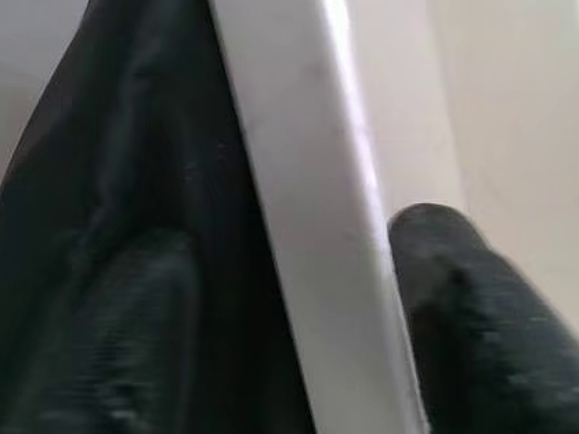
(1) What is the distance between the camera and pixel (205, 180)?
Solution: 10.1cm
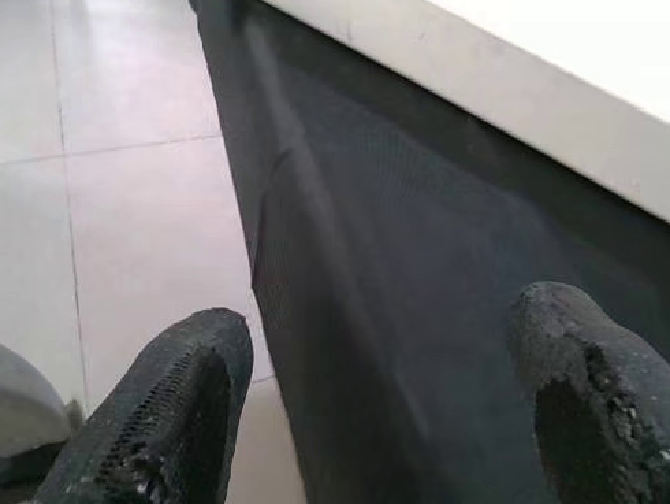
(2) What is the distance between the camera and pixel (324, 159)?
Solution: 19.1cm
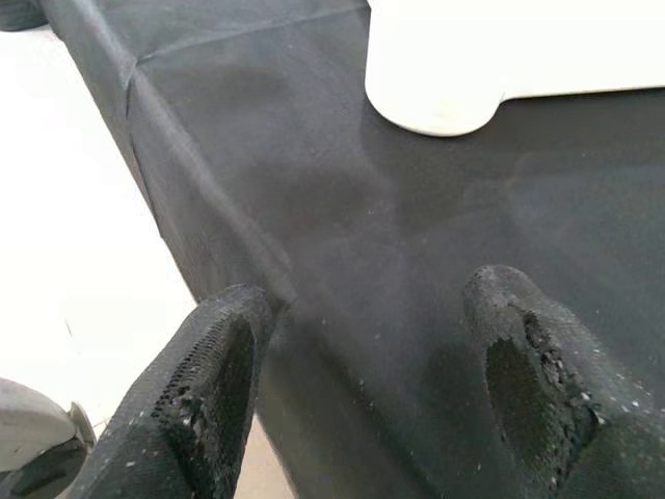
(3) What is the distance between the camera and pixel (267, 123)?
Solution: 20.3cm
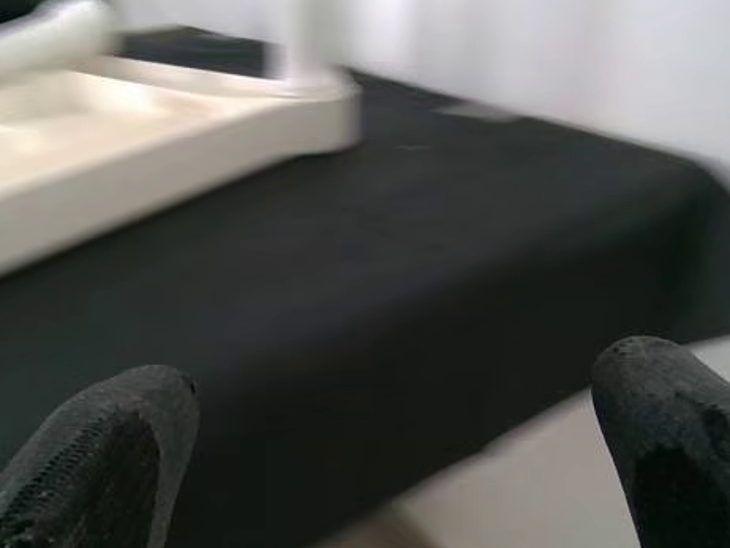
(4) What is the distance between the camera and pixel (684, 463)?
Solution: 7.3cm
